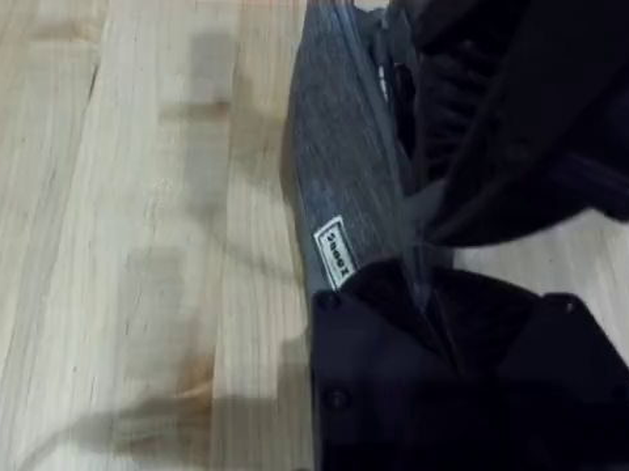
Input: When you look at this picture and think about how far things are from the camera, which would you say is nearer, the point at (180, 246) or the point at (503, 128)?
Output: point at (503, 128)
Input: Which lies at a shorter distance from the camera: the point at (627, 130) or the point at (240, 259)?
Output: point at (627, 130)
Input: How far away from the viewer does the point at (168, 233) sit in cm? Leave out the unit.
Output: 27.8
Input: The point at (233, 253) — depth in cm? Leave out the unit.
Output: 27.8
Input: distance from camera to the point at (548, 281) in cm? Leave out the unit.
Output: 29.4
